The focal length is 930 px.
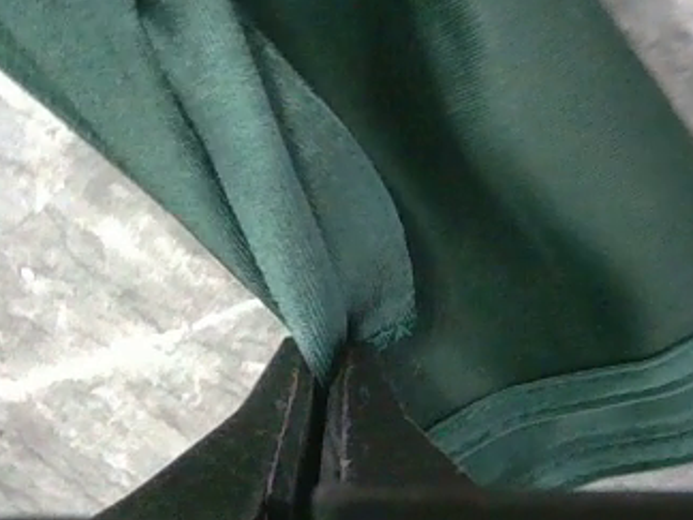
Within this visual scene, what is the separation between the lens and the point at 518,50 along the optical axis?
15.5 centimetres

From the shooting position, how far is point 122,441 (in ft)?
0.693

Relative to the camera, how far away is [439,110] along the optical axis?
16.3cm

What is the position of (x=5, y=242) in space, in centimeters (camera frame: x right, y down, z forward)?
(-7.2, -0.4, 19.6)

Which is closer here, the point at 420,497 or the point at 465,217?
the point at 420,497

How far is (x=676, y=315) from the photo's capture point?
6.54 inches

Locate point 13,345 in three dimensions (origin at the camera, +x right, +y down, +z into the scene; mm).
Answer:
(-73, 19, 206)

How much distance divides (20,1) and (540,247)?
4.07 inches

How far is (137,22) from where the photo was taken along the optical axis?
0.157 metres

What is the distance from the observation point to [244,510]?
0.261 feet

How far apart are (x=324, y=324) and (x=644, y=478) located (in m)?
0.084

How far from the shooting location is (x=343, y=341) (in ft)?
0.466

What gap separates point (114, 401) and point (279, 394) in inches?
4.04

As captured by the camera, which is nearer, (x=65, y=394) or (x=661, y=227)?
(x=661, y=227)

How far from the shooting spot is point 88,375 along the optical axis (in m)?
0.206

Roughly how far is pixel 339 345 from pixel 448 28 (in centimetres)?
5.8

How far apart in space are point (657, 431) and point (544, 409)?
2.2 cm

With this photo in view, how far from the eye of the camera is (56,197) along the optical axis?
190 mm

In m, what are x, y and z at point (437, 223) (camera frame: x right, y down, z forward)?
(0.017, -0.007, 0.173)

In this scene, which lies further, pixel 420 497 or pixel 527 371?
pixel 527 371

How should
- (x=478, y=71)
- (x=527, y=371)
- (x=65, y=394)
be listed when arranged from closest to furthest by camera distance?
(x=478, y=71)
(x=527, y=371)
(x=65, y=394)

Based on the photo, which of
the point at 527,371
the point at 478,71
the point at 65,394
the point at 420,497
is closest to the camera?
the point at 420,497
